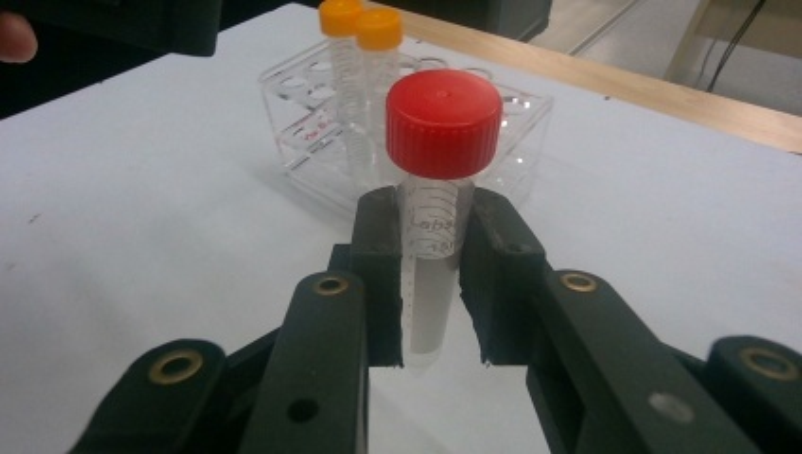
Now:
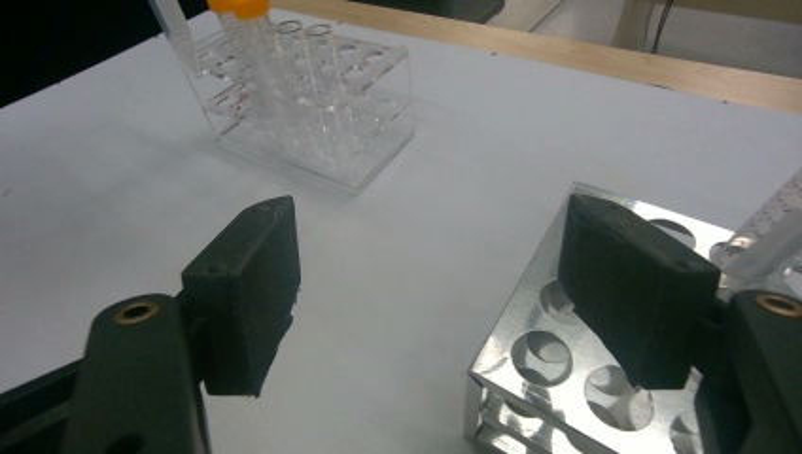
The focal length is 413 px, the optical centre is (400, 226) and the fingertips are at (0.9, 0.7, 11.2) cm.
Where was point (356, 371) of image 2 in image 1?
out of view
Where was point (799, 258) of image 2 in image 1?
out of view
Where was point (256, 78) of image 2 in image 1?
[360, 118]
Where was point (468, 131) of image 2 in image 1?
[595, 198]
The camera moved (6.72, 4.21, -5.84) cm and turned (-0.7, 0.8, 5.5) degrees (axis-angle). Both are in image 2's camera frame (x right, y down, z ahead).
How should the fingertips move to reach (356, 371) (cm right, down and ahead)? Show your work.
Same point in image 1: out of view, so can't triangulate
Depth by eye ~ 20.7 cm
Right of the camera = (x - centre x) * depth / focal length = (356 - 400) * 20.7 / 413 = -2.2 cm
Down from the camera = (y - centre y) * depth / focal length = (371 - 226) * 20.7 / 413 = 7.3 cm
From the fingertips = (right, down, depth) - fingertips = (-2.2, 7.3, 20.7) - (0.9, 0.7, 11.2) = (-3.1, 6.6, 9.5) cm
Would closing now pinch that exact spot? no
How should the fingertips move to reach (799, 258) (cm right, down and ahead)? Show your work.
Same point in image 1: out of view, so can't triangulate
Depth by eye ~ 14.2 cm
Right of the camera = (x - centre x) * depth / focal length = (799 - 400) * 14.2 / 413 = 13.7 cm
Down from the camera = (y - centre y) * depth / focal length = (258 - 226) * 14.2 / 413 = 1.1 cm
From the fingertips = (right, down, depth) - fingertips = (13.7, 1.1, 14.2) - (0.9, 0.7, 11.2) = (12.8, 0.4, 3.0) cm
Would closing now pinch that exact spot? no
